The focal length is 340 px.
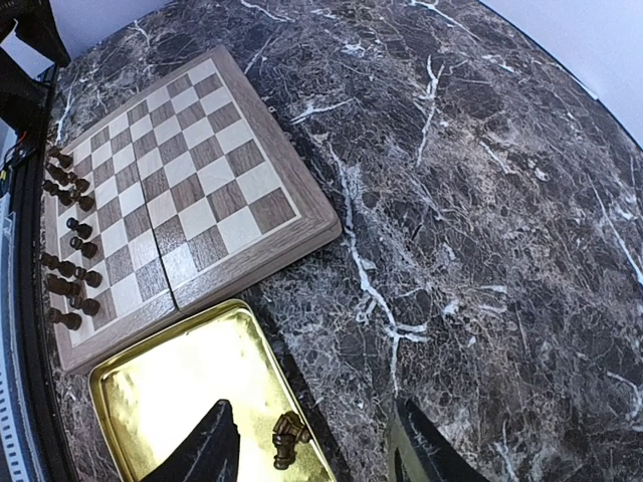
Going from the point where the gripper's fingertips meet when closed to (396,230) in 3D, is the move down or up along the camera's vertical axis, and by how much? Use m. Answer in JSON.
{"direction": "up", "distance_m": 0.061}

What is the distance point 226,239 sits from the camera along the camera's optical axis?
0.871 ft

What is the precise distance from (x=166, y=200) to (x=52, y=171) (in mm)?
170

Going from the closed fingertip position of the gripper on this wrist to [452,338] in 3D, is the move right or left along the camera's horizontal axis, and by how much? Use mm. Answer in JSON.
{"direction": "right", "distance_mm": 105}

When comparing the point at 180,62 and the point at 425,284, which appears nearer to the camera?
the point at 425,284

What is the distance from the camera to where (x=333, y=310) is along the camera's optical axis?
0.858 ft

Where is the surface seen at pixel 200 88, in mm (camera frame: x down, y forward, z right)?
(-169, 341, -123)

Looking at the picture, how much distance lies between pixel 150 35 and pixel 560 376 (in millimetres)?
725

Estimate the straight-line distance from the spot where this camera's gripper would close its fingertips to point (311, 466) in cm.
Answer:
16.5

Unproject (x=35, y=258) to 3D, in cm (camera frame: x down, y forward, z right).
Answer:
(2.1, 33.3, -34.4)

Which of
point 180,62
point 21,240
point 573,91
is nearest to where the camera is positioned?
point 573,91

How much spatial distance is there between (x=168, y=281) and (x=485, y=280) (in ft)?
0.84

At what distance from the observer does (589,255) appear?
0.790 ft

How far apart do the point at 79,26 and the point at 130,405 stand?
2.399 ft

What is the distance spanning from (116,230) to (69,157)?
15.9cm

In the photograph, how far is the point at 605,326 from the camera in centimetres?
21.5

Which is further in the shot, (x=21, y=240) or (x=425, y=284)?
(x=21, y=240)

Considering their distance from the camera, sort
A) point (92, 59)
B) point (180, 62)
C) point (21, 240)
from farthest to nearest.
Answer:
point (92, 59) → point (180, 62) → point (21, 240)

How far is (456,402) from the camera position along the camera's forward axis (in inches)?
8.65

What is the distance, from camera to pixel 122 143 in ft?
1.11

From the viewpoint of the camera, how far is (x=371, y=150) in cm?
31.4

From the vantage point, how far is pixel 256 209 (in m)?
0.27

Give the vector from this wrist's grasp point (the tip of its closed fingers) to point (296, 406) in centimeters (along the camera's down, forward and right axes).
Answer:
(6.6, 13.4, -1.1)

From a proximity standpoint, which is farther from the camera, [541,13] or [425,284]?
[541,13]

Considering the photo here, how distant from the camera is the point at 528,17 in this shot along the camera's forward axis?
13.95 inches

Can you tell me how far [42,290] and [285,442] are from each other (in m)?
0.32

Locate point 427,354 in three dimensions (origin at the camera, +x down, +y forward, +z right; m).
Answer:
(0.084, 0.237, 0.086)
